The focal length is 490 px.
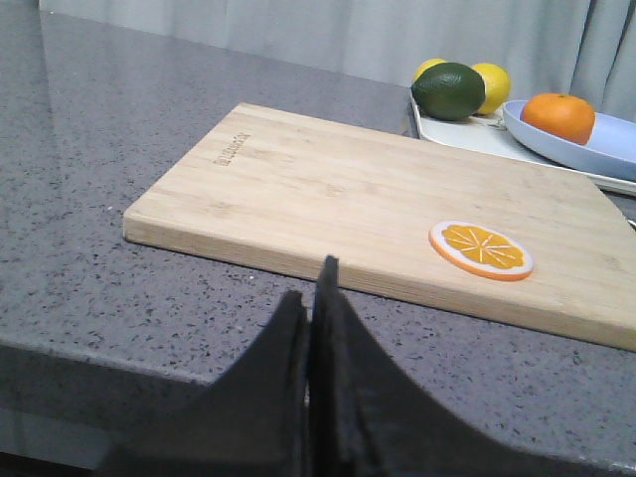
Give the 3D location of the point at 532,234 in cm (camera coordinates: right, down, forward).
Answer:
(13.8, 1.1, 31.8)

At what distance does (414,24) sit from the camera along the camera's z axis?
710mm

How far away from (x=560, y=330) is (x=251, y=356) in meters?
0.21

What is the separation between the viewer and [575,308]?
24.9 cm

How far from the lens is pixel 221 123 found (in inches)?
15.65

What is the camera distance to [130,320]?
207 millimetres

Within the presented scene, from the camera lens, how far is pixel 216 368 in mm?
192

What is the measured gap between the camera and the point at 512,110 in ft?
1.93

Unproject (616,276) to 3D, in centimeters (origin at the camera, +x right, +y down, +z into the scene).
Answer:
(17.3, 3.5, 28.6)

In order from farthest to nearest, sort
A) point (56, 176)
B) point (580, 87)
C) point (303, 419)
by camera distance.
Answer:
point (580, 87) → point (56, 176) → point (303, 419)

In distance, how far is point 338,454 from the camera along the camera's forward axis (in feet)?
0.22

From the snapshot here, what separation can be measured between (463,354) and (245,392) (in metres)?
0.17

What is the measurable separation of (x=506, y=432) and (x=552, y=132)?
1.288 feet

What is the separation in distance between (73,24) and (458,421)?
0.80m

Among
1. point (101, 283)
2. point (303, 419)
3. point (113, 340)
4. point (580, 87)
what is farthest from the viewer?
point (580, 87)

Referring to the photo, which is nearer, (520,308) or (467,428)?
(467,428)

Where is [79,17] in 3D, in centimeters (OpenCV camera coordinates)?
(-36.8, -30.6, 75.5)

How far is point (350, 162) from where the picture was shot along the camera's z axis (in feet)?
1.22

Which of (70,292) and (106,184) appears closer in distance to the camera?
(70,292)

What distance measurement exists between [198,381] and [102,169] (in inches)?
7.62

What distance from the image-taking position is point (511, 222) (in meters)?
0.33

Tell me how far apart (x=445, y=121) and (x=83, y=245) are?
45.7 centimetres
